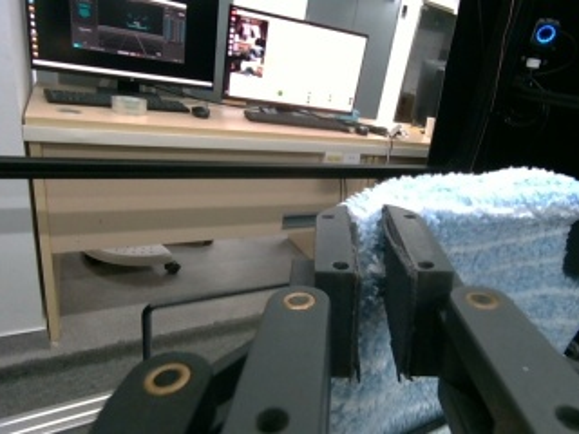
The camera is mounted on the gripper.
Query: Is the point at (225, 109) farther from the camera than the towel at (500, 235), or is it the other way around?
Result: point at (225, 109)
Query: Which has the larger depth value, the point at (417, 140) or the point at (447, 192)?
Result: point at (417, 140)
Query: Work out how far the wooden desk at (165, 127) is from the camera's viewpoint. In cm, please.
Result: 125
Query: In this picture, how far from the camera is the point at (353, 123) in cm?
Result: 177
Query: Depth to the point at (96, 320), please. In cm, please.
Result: 149
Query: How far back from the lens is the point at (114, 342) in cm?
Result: 140
